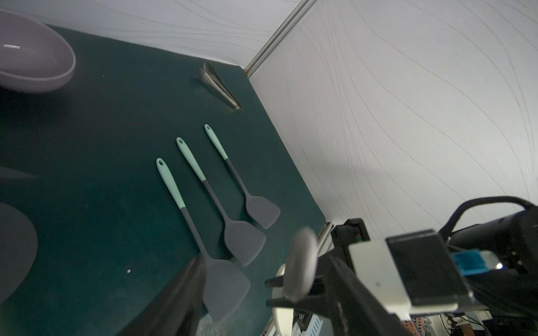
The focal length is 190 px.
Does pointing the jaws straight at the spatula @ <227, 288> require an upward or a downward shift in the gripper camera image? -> Down
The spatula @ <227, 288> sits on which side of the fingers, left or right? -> Left
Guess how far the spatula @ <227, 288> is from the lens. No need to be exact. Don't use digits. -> Thirty-seven centimetres
